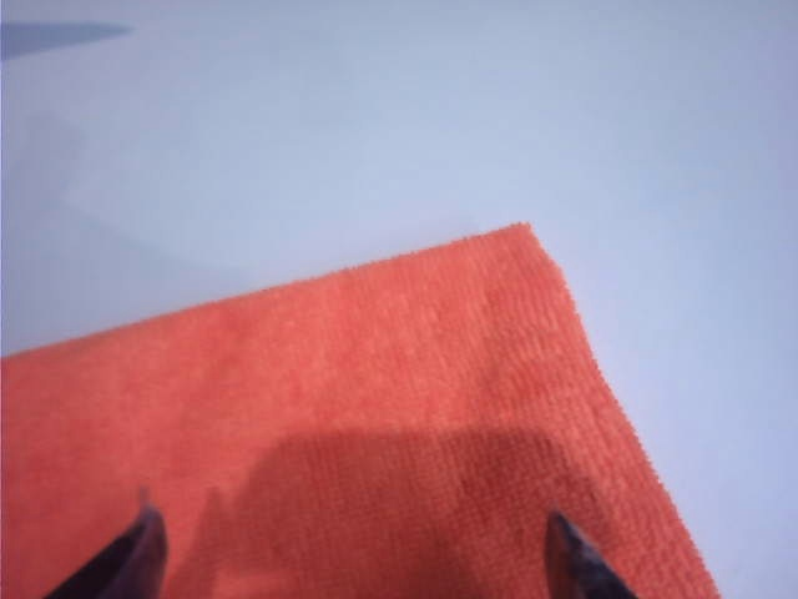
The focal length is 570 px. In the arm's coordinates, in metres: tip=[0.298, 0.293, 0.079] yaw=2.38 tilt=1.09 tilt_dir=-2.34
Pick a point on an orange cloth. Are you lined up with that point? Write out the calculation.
Orange cloth: pixel (362, 438)
Spot straight below the gripper: (363, 547)
Gap right in the image ≈ -0.002 m
Gap up in the image ≈ 0.024 m
Image right, in the arm's axes = (cos(yaw), sin(yaw)) = (cos(2.38), sin(2.38)) = (-0.724, 0.690)
Image up, in the arm's axes = (-sin(yaw), cos(yaw)) = (-0.690, -0.724)
Move = gap right × image right + gap up × image up = -0.002 × (-0.724, 0.690) + 0.024 × (-0.690, -0.724) = (-0.015, -0.019) m
New position = tip + move = (0.298, 0.293) + (-0.015, -0.019) = (0.283, 0.274) m
Length of the move = √((-0.015)² + (-0.019)²) = 0.024 m
Lined up (within 0.02 m)? 0.024 ≥ 0.02, so no
